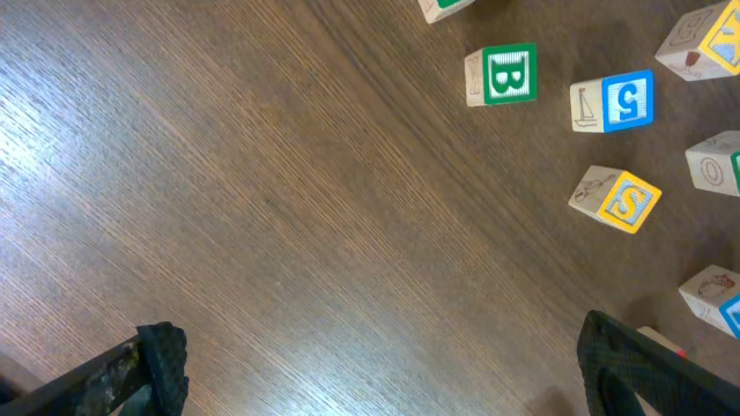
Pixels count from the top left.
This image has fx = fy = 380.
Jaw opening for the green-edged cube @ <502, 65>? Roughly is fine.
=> ~4 cm
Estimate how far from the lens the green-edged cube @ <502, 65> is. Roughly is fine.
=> ~20 cm
